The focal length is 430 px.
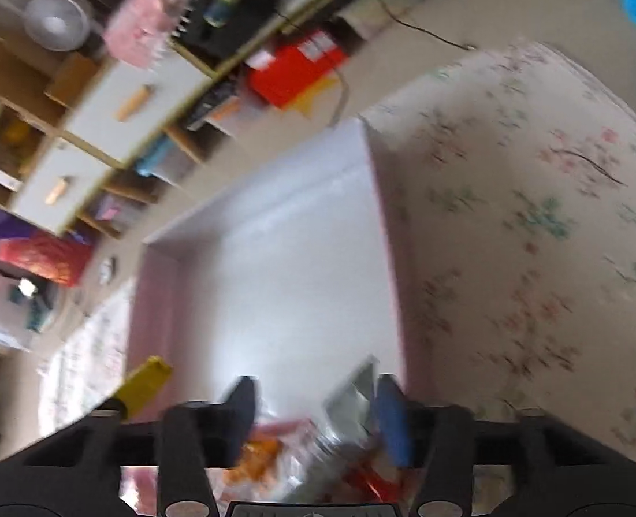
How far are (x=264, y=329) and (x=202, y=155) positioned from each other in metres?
0.957

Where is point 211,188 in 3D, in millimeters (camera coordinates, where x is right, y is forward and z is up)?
(-275, 1090, 183)

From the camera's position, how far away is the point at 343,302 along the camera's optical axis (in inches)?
11.35

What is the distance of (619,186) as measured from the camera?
7.92 inches

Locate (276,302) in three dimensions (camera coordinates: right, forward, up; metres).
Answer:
(-0.031, 0.325, -0.034)

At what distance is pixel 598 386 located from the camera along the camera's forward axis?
173 mm

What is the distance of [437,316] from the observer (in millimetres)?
246

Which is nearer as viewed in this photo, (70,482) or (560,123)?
(70,482)

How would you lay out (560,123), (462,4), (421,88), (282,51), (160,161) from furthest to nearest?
1. (160,161)
2. (282,51)
3. (462,4)
4. (421,88)
5. (560,123)

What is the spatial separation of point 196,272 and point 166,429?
1.091ft

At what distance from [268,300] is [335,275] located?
62 mm

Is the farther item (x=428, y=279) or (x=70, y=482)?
(x=428, y=279)

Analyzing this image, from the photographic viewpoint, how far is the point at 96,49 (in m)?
0.910

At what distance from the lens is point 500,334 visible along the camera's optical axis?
0.713 ft

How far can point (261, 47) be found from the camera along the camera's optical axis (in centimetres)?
91.4

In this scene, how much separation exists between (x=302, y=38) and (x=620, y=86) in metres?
0.669

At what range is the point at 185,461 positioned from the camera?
0.068 meters
